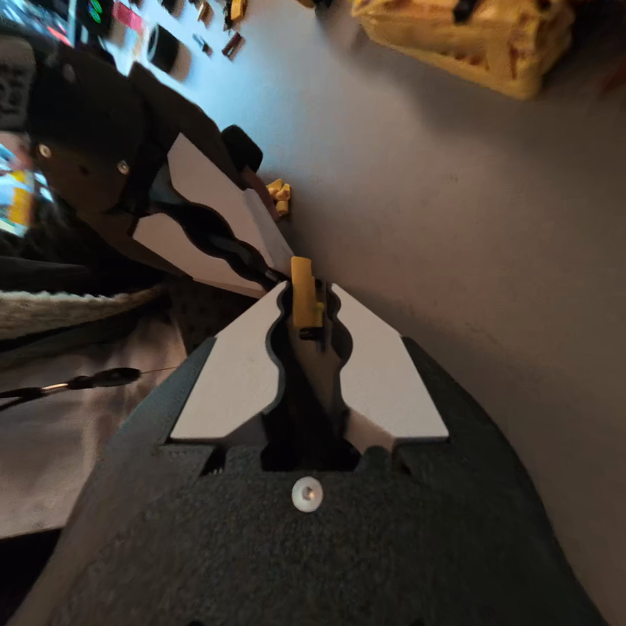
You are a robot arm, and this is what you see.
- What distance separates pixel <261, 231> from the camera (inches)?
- about 5.7 inches
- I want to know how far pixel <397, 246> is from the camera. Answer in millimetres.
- about 135 millimetres
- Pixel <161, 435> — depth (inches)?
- about 2.5 inches
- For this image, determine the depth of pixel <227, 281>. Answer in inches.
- about 6.2 inches
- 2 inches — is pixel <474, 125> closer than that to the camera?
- no
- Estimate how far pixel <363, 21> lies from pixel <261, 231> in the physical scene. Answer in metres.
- about 0.121 metres
